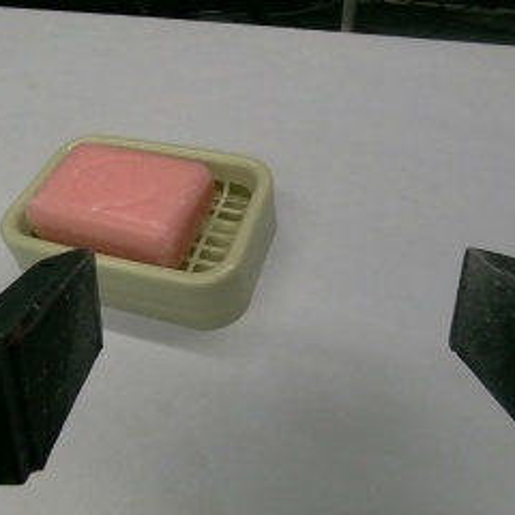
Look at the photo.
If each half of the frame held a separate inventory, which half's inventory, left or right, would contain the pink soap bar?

Left

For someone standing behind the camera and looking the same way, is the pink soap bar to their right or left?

Left

